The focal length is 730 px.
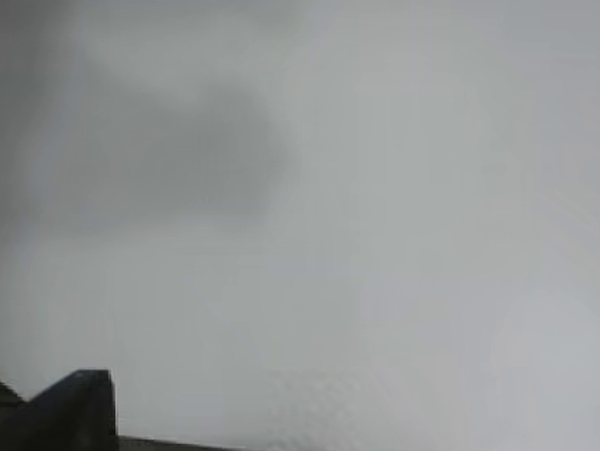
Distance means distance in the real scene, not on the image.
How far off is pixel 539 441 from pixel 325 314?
119 mm

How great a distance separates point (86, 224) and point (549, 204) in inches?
8.90

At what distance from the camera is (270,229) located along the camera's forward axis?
360 mm

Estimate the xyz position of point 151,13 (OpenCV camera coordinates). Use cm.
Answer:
(-7.2, -10.4, 37.0)

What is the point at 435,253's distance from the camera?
0.352 metres

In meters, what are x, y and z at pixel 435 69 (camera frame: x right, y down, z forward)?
(0.067, -0.077, 0.357)

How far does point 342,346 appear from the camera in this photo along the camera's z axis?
1.156 ft

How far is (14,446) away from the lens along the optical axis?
94 mm

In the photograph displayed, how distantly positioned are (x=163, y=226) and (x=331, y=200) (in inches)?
3.26

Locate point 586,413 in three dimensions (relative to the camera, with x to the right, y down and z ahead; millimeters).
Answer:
(137, 90, 341)

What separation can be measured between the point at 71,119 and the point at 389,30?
161 mm

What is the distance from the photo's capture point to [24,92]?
1.226 ft

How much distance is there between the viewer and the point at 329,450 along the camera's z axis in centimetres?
35.0

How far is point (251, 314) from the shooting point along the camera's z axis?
0.357 metres

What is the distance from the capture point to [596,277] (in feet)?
1.130

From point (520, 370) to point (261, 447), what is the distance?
5.13 inches

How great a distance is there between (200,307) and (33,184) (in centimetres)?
10.1

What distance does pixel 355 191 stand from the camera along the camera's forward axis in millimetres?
357
